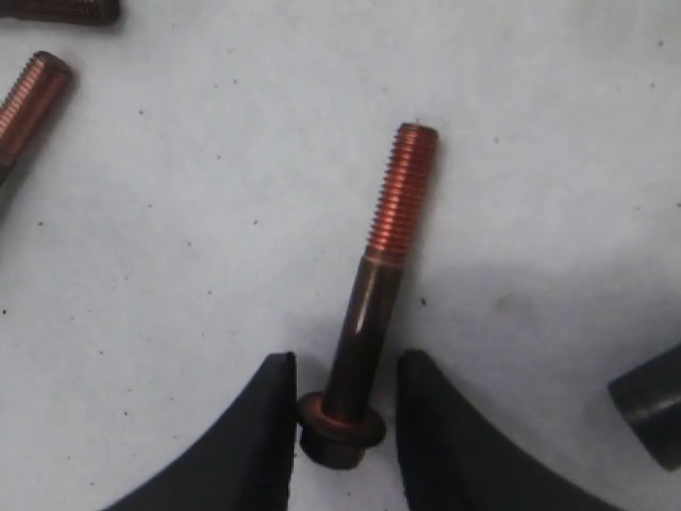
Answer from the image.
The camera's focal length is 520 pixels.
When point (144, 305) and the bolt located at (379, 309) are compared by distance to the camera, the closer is the bolt located at (379, 309).
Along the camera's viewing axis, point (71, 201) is 13.6 cm out.
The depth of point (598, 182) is 10.4 cm.
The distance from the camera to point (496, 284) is 11.2 cm.
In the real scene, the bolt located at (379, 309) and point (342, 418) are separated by 2.4 cm, point to point.
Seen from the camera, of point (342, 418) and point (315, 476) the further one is point (315, 476).
